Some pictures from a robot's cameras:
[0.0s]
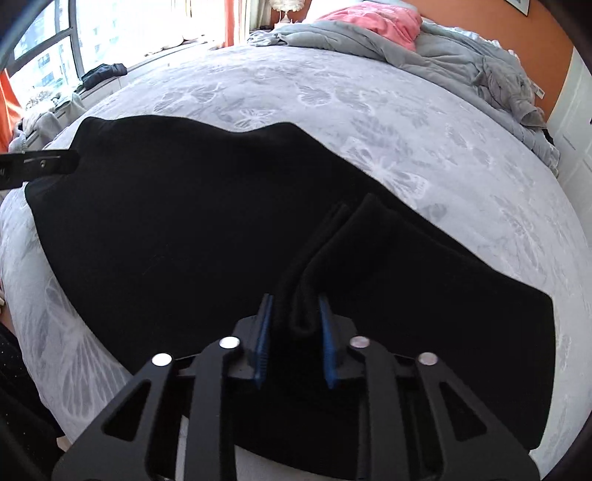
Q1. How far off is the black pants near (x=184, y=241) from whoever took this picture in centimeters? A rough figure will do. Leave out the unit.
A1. 15

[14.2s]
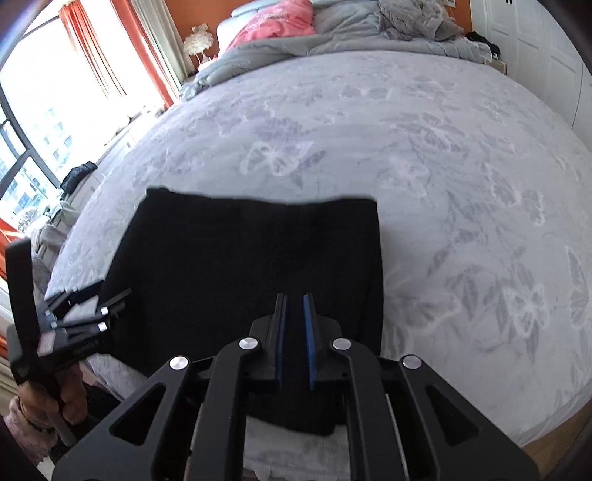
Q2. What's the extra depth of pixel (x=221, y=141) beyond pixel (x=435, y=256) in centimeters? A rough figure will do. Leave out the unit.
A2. 23

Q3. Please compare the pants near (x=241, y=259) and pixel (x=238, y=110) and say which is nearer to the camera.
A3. pants near (x=241, y=259)

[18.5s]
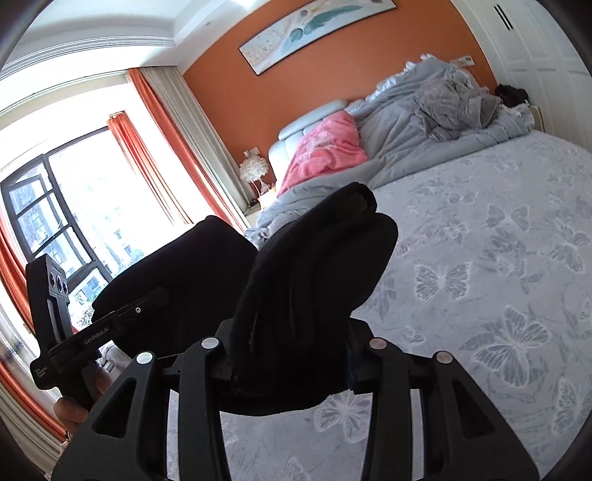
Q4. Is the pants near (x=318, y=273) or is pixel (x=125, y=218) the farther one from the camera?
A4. pixel (x=125, y=218)

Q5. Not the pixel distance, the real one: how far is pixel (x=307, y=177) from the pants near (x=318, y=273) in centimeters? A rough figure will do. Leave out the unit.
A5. 110

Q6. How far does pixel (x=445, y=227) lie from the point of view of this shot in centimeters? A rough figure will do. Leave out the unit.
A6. 49

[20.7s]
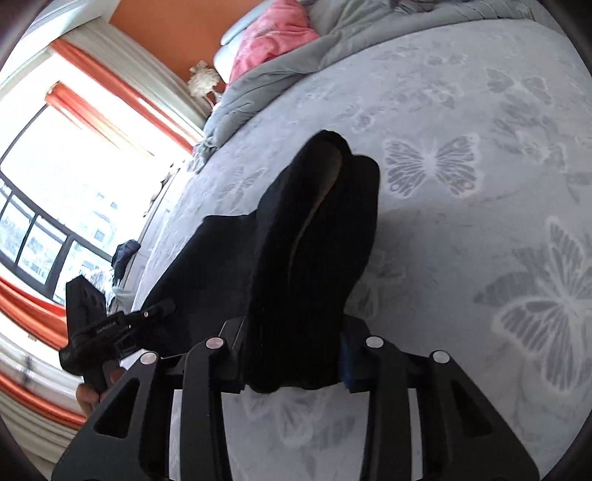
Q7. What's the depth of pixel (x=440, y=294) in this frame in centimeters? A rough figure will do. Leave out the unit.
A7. 15

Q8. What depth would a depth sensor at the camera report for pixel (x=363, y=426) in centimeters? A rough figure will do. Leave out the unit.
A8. 13

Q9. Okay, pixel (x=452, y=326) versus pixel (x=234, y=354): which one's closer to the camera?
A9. pixel (x=234, y=354)

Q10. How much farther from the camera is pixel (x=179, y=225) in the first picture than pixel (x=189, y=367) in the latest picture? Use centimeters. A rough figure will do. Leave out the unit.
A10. 9

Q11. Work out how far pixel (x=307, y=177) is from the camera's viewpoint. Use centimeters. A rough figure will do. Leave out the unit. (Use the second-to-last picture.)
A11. 114

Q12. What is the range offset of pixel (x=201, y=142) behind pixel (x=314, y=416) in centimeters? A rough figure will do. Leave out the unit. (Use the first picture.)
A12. 10

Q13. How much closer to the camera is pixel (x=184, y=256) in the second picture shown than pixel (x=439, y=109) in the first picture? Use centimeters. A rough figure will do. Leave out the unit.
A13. 23

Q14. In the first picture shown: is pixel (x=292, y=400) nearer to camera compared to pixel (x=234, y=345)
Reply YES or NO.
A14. NO

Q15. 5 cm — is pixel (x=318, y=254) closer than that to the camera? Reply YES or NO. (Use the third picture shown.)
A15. NO

